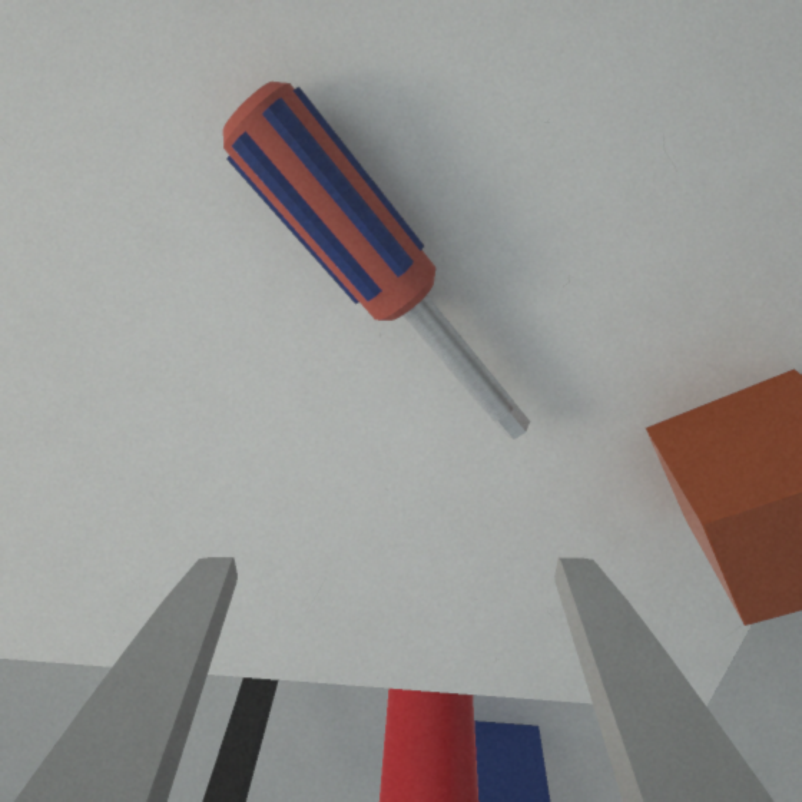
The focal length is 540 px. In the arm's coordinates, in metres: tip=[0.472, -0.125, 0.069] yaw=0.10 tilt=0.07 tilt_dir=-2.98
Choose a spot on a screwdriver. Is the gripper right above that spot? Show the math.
Screwdriver: at (351, 228)
Going straight down, the gripper lands at: (411, 399)
Error right in the image ≈ -0.016 m
Error up in the image ≈ 0.065 m
Image right, in the arm's axes = (cos(yaw), sin(yaw)) = (cos(0.10), sin(0.10)) = (0.995, 0.100)
Image up, in the arm's axes = (-sin(yaw), cos(yaw)) = (-0.100, 0.995)
Move = error right × image right + error up × image up = -0.016 × (0.995, 0.100) + 0.065 × (-0.100, 0.995) = (-0.022, 0.063) m
Target = tip + move = (0.472, -0.125) + (-0.022, 0.063) = (0.450, -0.062) m
Length of the move = √((-0.022)² + 0.063²) = 0.067 m
Lined up (within 0.02 m)? 0.067 ≥ 0.02, so no
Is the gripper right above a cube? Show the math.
Cube: at (743, 490)
Going straight down, the gripper lands at: (411, 399)
Error right in the image ≈ 0.096 m
Error up in the image ≈ -0.001 m
Image right, in the arm's axes = (cos(yaw), sin(yaw)) = (cos(0.10), sin(0.10)) = (0.995, 0.100)
Image up, in the arm's axes = (-sin(yaw), cos(yaw)) = (-0.100, 0.995)
Move = error right × image right + error up × image up = 0.096 × (0.995, 0.100) + (-0.001) × (-0.100, 0.995) = (0.096, 0.009) m
Target = tip + move = (0.472, -0.125) + (0.096, 0.009) = (0.568, -0.116) m
Length of the move = √(0.096² + 0.009²) = 0.096 m
Lined up (within 0.02 m)? 0.096 ≥ 0.02, so no
